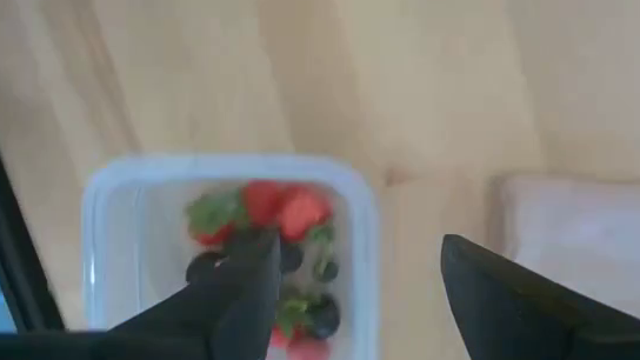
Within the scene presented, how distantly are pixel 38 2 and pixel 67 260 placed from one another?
0.533ft

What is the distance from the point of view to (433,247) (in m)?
0.229

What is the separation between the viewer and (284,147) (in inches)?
9.20

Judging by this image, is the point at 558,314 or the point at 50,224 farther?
the point at 50,224

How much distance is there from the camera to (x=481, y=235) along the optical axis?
226 mm

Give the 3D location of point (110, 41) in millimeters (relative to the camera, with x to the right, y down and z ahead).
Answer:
(-129, -85, 238)

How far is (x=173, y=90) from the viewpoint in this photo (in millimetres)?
237

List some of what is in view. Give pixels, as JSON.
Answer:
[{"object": "clear plastic tupperware", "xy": [111, 192]}]

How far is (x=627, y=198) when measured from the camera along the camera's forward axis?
0.690 feet

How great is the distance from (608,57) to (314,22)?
171 millimetres

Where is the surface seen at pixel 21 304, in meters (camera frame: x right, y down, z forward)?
(-0.194, 0.081, 0.250)

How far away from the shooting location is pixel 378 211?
0.231 m

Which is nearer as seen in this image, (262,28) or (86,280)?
(262,28)

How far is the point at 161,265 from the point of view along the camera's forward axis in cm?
24.6

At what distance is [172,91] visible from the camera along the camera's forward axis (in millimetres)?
237

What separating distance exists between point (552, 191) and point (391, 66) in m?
0.117

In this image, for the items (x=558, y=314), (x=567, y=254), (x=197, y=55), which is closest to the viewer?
(x=558, y=314)
